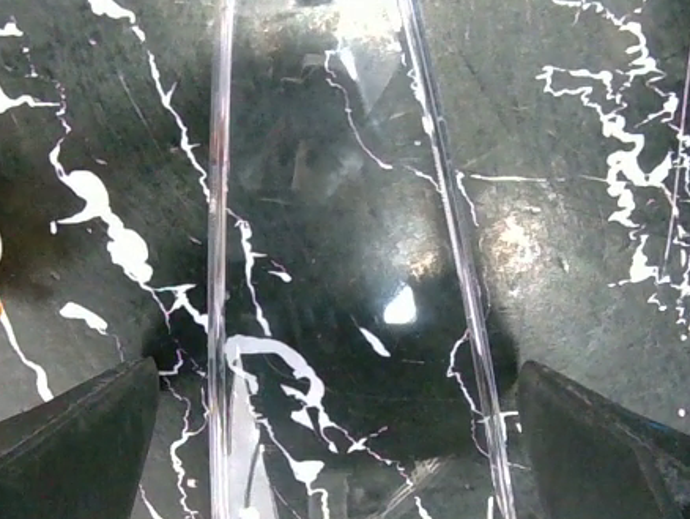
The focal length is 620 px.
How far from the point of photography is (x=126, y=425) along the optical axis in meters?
0.13

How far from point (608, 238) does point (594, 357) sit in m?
0.03

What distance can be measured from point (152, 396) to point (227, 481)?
0.03m

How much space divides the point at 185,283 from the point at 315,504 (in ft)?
0.23

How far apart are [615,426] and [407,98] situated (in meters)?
0.08

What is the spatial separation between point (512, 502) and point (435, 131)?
102 millimetres

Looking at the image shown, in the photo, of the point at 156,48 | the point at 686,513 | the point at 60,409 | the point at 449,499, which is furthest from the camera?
the point at 449,499

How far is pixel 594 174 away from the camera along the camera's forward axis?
0.14m

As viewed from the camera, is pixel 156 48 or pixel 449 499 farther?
pixel 449 499

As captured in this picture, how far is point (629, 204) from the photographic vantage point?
0.478ft

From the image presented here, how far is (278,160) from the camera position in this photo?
13.8cm

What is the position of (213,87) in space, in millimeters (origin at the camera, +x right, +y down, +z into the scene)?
(-28, -36, 134)

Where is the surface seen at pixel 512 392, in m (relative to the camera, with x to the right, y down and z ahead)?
(0.043, 0.034, 0.157)

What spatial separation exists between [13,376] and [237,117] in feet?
0.27

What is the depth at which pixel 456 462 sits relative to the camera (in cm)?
16.1

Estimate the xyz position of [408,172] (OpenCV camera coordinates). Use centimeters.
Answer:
(1.4, -1.9, 14.1)

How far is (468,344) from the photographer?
0.15 m

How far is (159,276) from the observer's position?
0.471 ft

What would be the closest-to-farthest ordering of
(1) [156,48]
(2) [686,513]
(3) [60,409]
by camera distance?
(2) [686,513], (3) [60,409], (1) [156,48]

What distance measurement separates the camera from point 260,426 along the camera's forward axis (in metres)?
0.15

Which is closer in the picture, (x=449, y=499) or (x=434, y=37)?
(x=434, y=37)

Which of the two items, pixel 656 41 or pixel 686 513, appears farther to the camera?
pixel 656 41

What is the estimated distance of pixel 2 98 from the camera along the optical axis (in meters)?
0.13
